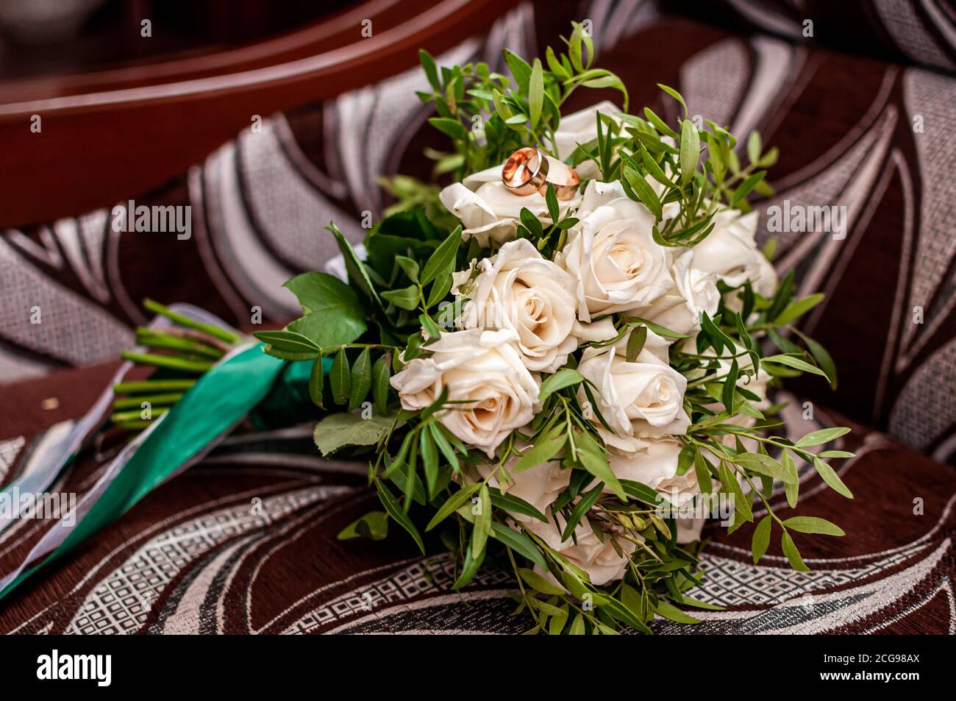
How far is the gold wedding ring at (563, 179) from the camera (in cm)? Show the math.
Endpoints: (558, 160), (558, 200)
Physical span ≈ 2.3 cm
Span in pixels = 200 − 160 = 40 px
Focal length ≈ 850 px
Depth = focal length × physical span / span in pixels = 850 × 2.3 / 40 = 48.9 cm
